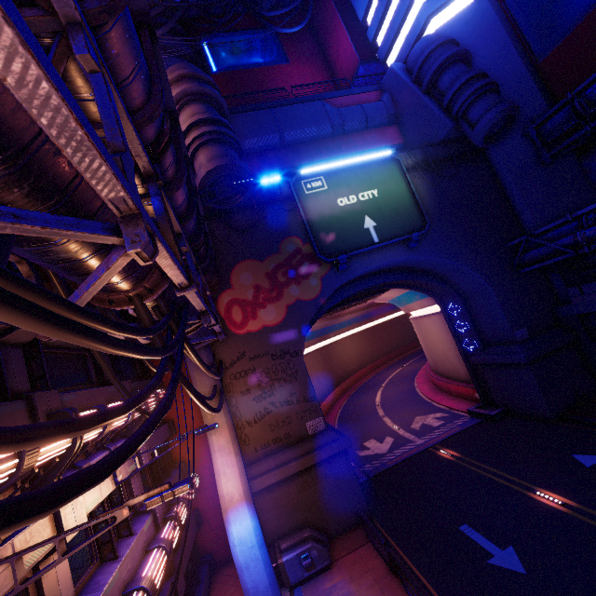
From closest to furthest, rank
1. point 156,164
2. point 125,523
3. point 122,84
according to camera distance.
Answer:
point 122,84, point 156,164, point 125,523

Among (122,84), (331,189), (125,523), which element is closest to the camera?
(122,84)

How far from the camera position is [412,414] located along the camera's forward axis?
87.8ft

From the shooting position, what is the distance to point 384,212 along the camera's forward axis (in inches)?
722

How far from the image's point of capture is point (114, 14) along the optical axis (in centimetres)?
336

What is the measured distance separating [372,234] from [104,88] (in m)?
16.3

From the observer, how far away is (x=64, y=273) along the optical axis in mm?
3719

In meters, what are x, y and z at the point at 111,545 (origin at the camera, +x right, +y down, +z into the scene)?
(-5.43, 7.19, 8.67)

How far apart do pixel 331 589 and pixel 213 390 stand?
28.9 feet

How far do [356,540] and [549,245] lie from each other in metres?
18.9

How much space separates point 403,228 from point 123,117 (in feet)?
55.3

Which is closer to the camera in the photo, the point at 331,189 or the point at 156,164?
the point at 156,164

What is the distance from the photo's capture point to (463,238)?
19719 millimetres

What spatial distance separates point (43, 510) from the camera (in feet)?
4.38

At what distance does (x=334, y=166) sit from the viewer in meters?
18.3

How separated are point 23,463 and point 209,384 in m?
8.49

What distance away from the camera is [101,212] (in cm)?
308

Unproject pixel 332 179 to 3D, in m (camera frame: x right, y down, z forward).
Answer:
(2.14, -7.26, 18.22)

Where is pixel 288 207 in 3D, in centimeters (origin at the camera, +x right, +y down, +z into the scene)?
(-59, -548, 1800)

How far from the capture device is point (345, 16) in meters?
30.0

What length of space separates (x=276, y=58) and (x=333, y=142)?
20.1m

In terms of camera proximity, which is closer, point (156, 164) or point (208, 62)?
point (156, 164)
